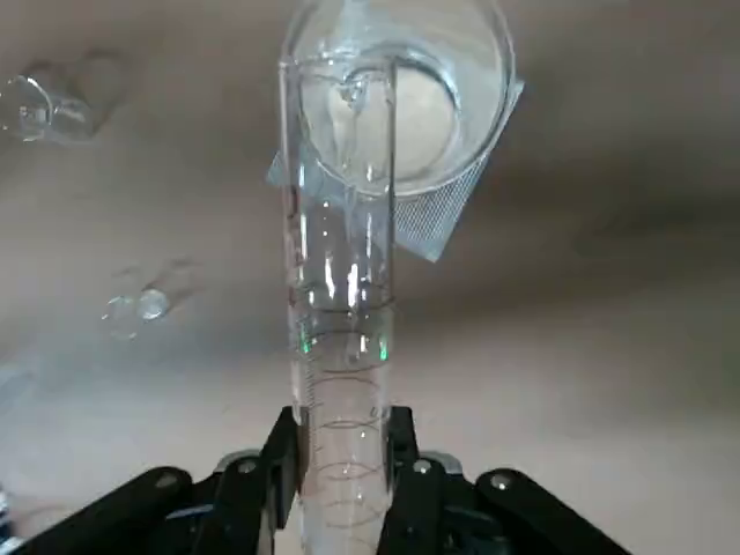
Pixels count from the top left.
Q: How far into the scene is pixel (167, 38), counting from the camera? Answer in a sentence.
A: Pixel (167, 38) sits about 0.410 meters away.
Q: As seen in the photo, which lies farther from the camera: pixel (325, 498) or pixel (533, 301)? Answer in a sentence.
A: I think pixel (533, 301).
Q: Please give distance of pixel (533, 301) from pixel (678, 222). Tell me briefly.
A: Just about 0.150 meters.
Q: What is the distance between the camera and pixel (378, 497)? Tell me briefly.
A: Somewhere near 0.132 meters.
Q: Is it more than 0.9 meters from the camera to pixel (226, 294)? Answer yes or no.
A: No
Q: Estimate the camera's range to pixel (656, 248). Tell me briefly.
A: Close to 0.424 meters.
